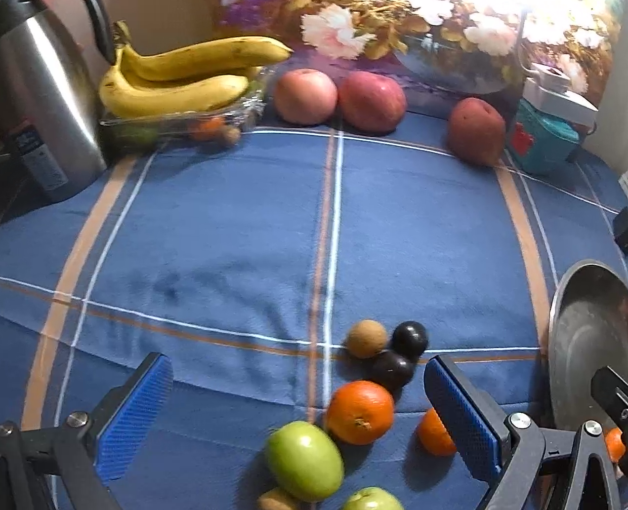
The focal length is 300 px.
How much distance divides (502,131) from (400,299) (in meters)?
0.236

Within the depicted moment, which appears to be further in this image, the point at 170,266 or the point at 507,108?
the point at 507,108

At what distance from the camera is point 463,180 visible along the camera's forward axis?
0.295m

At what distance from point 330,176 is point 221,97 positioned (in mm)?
134

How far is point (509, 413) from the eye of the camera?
17.4cm

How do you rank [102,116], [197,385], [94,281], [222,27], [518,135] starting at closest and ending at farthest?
[197,385] → [94,281] → [102,116] → [222,27] → [518,135]

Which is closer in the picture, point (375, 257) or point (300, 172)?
point (375, 257)

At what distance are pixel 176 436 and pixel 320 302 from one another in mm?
139

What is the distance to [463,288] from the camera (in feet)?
0.748

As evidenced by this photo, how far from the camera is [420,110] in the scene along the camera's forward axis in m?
0.360

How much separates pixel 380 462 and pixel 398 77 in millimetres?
403

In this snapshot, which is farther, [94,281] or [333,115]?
[333,115]

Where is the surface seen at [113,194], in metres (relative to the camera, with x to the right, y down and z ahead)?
(-0.206, -0.065, 0.260)

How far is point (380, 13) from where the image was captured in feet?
0.875

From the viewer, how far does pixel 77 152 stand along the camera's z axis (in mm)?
238

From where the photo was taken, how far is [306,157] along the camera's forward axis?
293 millimetres

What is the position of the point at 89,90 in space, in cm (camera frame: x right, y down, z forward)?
(-24.3, -18.6, 22.8)

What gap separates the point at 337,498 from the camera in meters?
0.145

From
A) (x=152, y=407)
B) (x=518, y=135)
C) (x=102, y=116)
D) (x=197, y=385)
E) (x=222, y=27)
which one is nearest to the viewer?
(x=152, y=407)

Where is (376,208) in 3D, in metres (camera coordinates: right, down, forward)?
(0.056, -0.041, 0.264)

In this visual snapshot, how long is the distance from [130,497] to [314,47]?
0.473 meters

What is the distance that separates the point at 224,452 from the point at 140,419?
4.31 inches

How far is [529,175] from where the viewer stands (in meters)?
0.322
